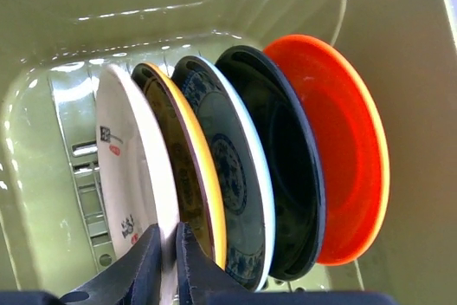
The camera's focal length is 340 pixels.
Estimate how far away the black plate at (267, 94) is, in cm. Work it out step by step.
True size ~ 12.3 cm
Edge pixels: (250, 46), (308, 270)
Size in pixels = sqrt((308 - 250)**2 + (270 - 46)**2) = 231 px
Depth = focal length * true size / size in pixels = 340 * 12.3 / 231 = 18.1 cm
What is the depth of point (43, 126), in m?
0.266
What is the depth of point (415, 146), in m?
0.203
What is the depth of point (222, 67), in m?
0.216
